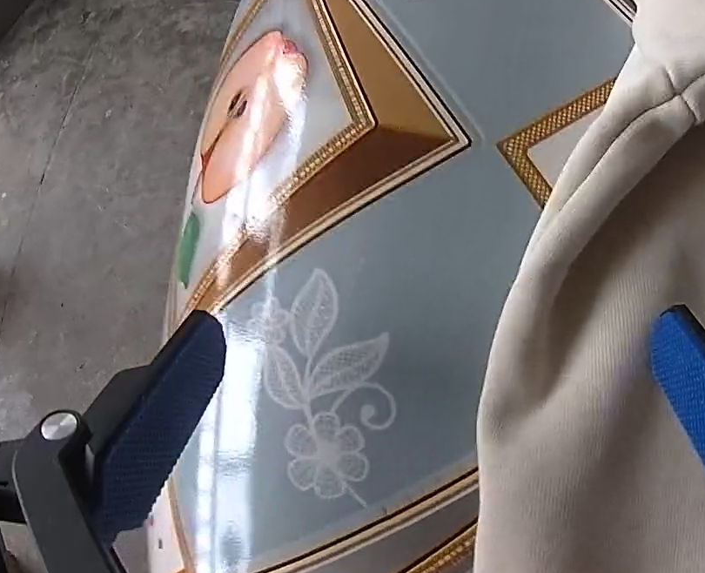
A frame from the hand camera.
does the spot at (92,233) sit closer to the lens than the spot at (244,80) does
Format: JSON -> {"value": false}
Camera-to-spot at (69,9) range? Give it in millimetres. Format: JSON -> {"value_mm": 911}
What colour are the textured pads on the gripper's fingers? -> The gripper's finger pads are blue.
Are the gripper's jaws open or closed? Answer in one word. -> Open
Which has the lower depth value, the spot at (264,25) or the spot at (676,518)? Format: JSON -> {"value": "spot at (676,518)"}
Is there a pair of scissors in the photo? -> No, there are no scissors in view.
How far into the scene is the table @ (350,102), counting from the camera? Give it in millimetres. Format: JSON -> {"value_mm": 161}
